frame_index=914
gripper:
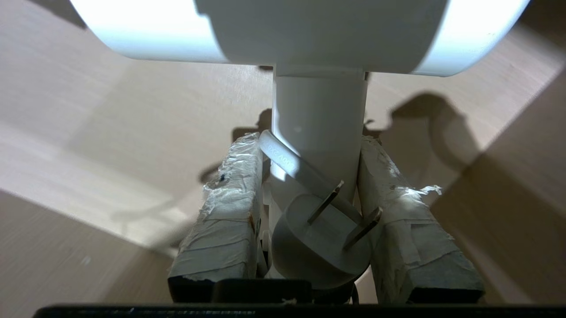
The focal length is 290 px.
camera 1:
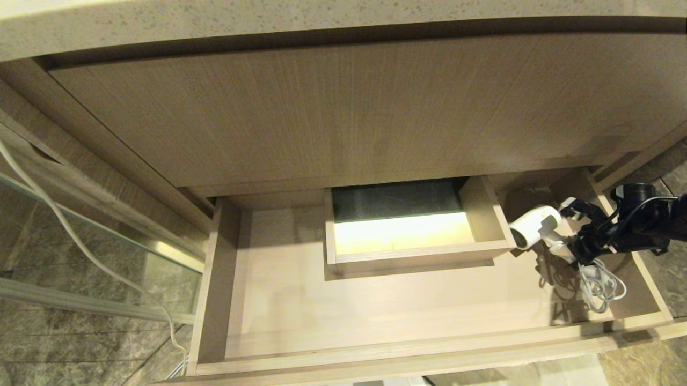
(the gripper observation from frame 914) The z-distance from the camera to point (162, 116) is 0.175 m.
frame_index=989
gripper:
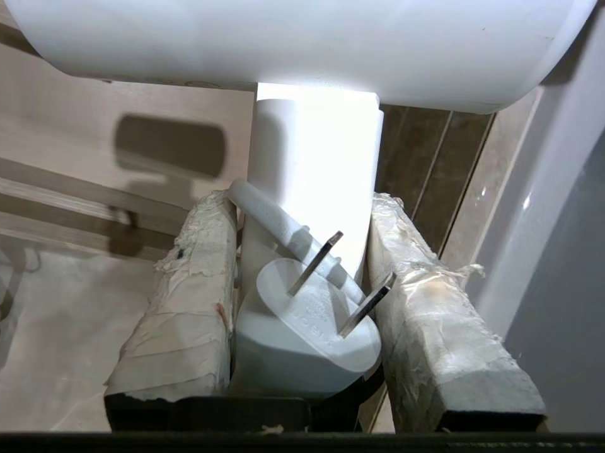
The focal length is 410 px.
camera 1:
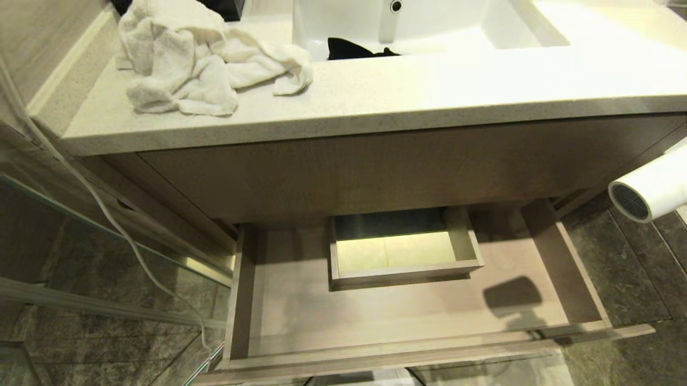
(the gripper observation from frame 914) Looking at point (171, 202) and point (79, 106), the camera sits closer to point (79, 106).
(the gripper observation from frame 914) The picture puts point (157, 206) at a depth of 0.207 m.
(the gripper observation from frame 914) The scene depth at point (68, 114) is 0.172 m.
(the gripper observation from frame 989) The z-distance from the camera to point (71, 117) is 0.511 m.
